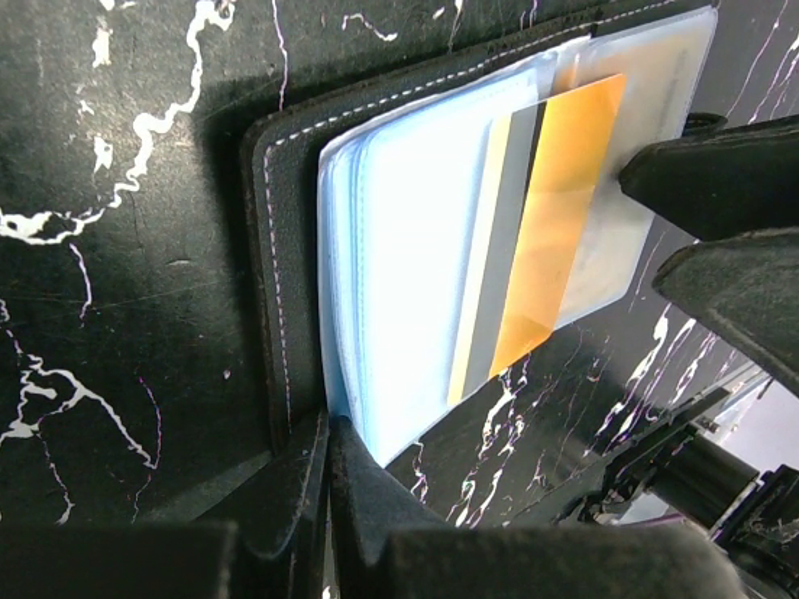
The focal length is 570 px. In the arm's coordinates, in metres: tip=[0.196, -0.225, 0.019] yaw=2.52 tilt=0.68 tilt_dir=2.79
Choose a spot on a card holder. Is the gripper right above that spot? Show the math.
Card holder: at (272, 261)
Spot straight below the gripper: (316, 412)
Gap right in the picture ~ -0.014 m
Gap up in the picture ~ 0.055 m
Picture right, in the arm's axes = (cos(yaw), sin(yaw)) = (cos(2.52), sin(2.52)) = (-0.813, 0.582)
Picture up, in the arm's axes = (-sin(yaw), cos(yaw)) = (-0.582, -0.813)
Move = gap right * picture right + gap up * picture up = -0.014 * (-0.813, 0.582) + 0.055 * (-0.582, -0.813) = (-0.021, -0.053) m
Target = tip + move = (0.196, -0.225) + (-0.021, -0.053) = (0.175, -0.278) m
Distance to move = sqrt((-0.021)**2 + (-0.053)**2) = 0.057 m
Lined up (within 0.02 m)? 0.057 >= 0.02, so no
